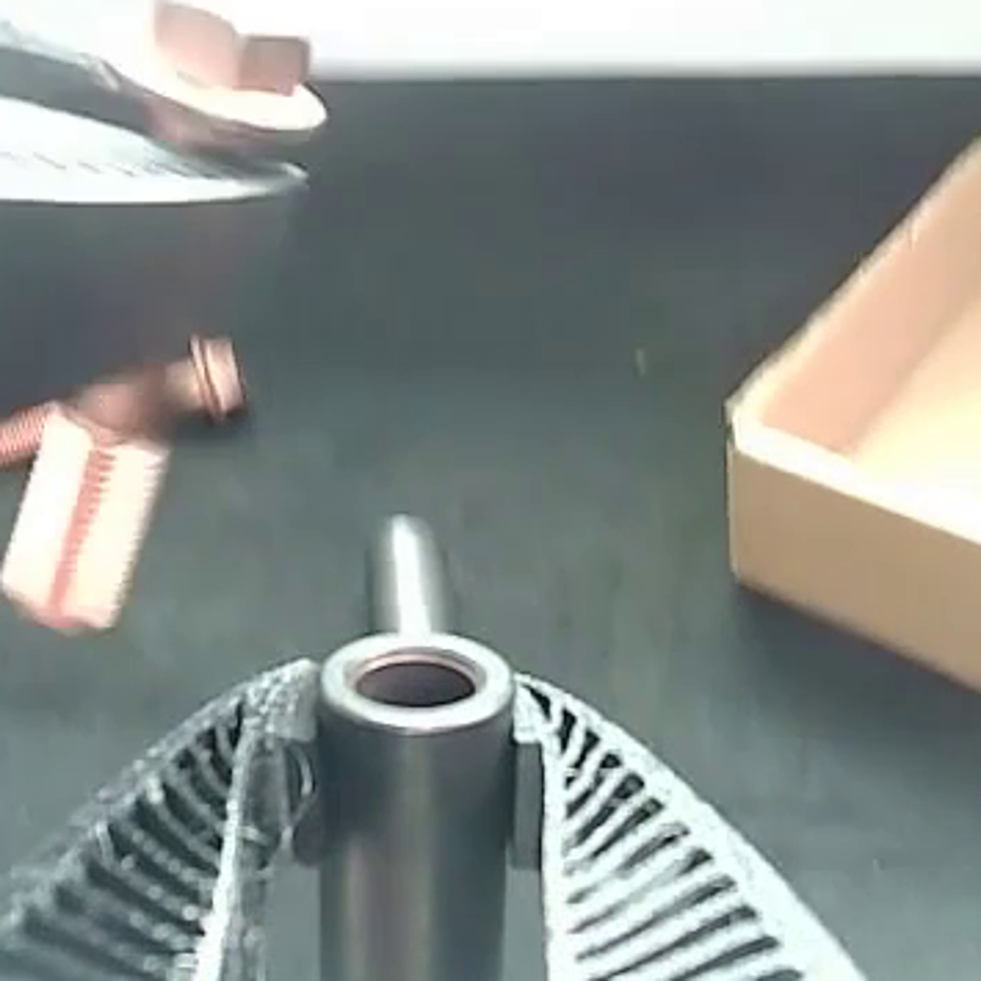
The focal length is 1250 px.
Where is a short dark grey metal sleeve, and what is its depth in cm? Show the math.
Position in the image: (426, 791)
Edge pixels: (321, 780), (512, 780)
Apparent size = 512 - 321 = 191 px
Real size ≈ 1.9 cm
Depth = focal length * real size / apparent size = 1250 * 1.9 / 191 = 12.4 cm
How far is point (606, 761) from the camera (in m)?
0.119
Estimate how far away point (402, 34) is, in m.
0.446
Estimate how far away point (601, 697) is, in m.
0.258
